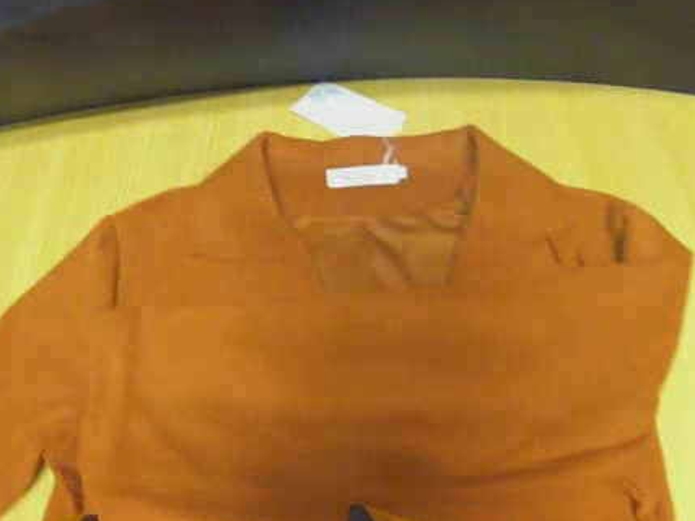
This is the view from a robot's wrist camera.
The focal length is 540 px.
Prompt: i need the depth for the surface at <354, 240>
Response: 14.3 inches

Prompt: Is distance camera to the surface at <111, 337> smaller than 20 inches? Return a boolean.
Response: true

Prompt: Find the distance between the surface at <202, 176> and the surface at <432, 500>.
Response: 12.3 inches

